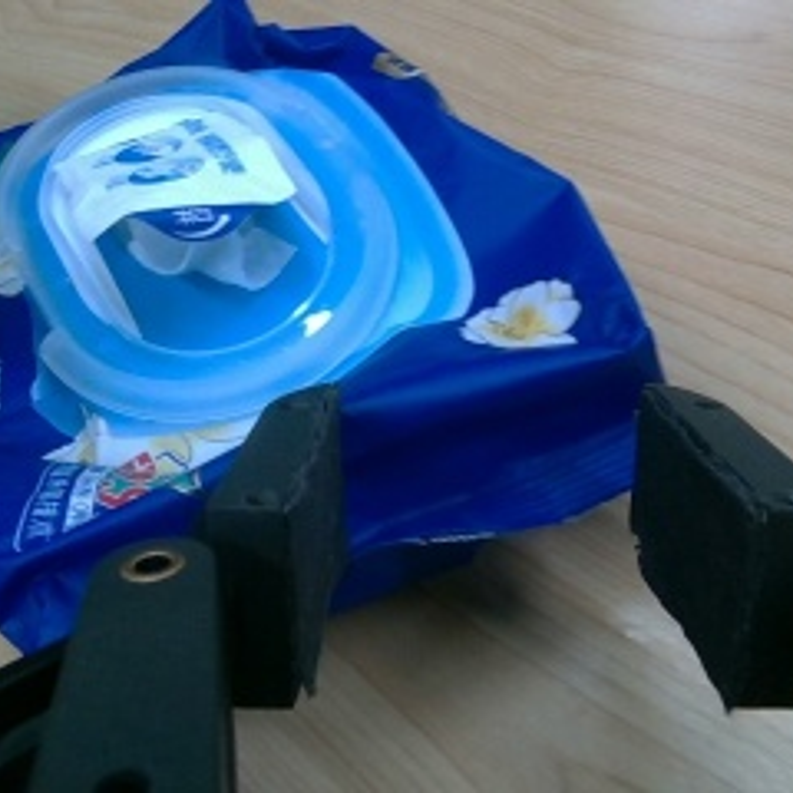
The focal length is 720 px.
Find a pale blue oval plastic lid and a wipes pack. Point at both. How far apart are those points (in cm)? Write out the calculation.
Pale blue oval plastic lid: pixel (173, 351), depth ≈ 14.0 cm
Wipes pack: pixel (246, 236), depth ≈ 14.7 cm
Offset in the image plane ≈ 2.7 cm
Depth offset = 14.7 - 14.0 = 0.7 cm
Total distance = √(offset in the image plane² + depth offset²) = √(2.7² + 0.7²) = 2.8 cm
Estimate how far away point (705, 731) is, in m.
0.121
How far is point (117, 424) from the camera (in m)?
0.136
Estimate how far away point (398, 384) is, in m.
0.107
